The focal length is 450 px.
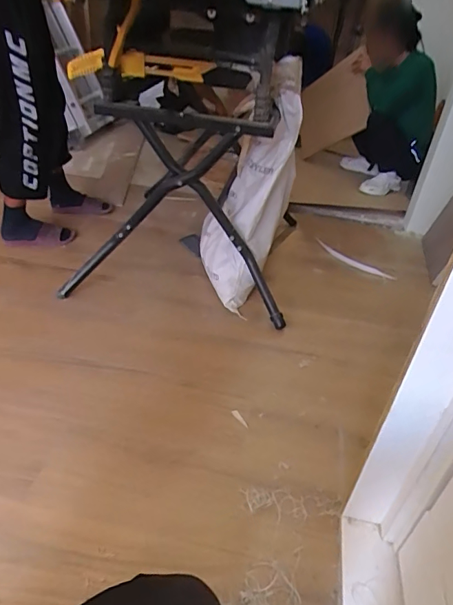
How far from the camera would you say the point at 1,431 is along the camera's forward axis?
1.008 m

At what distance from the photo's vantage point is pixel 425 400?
67.8cm

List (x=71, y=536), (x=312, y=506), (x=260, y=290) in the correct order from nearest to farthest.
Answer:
(x=71, y=536) → (x=312, y=506) → (x=260, y=290)

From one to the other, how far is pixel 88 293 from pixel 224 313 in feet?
1.433

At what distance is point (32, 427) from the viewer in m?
1.013

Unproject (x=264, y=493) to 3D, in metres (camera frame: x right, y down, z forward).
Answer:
(0.075, 0.383, 0.899)

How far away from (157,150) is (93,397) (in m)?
0.691

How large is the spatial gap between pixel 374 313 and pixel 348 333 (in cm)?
15.5

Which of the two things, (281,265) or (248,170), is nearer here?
(248,170)

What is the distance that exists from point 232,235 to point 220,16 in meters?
0.550

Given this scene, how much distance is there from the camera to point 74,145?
2189mm

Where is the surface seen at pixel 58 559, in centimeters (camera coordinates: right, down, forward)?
(-29.4, 44.7, 78.2)

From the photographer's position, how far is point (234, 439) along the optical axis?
40.64 inches

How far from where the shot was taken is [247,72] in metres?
1.191

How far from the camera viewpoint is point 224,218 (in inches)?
50.75

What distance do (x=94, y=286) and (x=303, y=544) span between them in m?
0.978

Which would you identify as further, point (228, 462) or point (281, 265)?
point (281, 265)

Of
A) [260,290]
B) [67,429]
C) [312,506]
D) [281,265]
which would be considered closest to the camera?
[312,506]

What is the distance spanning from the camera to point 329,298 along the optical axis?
149.1 cm

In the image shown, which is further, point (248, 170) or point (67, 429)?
point (248, 170)

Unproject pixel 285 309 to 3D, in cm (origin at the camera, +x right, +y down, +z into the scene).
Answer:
(18.4, 2.3, 140.5)

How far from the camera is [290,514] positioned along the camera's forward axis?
88.7 centimetres

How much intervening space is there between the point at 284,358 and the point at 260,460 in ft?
1.093
